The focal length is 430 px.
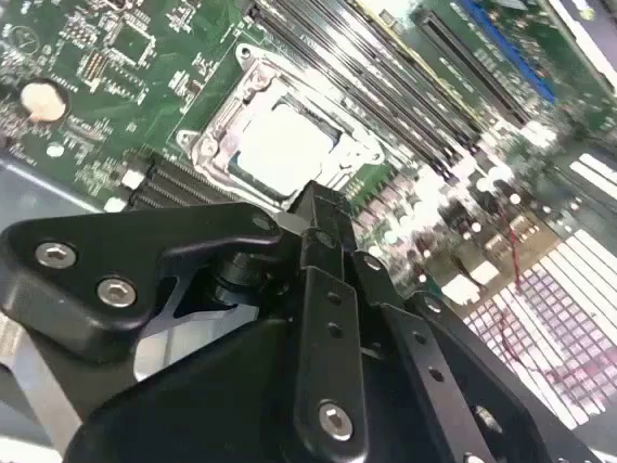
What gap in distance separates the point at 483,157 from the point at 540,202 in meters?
0.051

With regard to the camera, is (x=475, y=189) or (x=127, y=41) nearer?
(x=127, y=41)

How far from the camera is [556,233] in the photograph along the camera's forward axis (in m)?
0.257

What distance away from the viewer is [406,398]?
8.2 cm

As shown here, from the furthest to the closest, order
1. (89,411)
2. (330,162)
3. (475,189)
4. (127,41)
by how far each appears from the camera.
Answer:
(475,189) → (330,162) → (127,41) → (89,411)

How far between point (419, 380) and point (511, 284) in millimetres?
221

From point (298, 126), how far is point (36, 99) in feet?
0.368

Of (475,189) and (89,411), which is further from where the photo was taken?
(475,189)

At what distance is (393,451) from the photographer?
7.2cm

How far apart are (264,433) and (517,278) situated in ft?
0.812

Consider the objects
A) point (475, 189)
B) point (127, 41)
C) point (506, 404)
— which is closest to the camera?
point (506, 404)

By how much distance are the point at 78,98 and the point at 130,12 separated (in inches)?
1.69

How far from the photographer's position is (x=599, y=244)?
0.248 meters

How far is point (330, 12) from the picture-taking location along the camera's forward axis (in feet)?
0.560

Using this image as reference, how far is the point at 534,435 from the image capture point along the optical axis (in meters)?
0.087

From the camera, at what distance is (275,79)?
18.3 centimetres

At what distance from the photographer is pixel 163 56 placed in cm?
17.3

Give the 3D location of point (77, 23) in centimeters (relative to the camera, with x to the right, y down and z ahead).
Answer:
(-9.0, -8.1, 16.2)

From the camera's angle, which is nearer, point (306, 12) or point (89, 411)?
point (89, 411)

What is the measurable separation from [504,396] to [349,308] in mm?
41

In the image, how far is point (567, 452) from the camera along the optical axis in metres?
0.086

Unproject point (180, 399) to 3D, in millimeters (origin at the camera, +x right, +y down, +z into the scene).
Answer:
(-19, 25, 64)

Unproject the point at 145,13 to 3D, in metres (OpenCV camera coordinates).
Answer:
(-0.063, -0.085, 0.164)
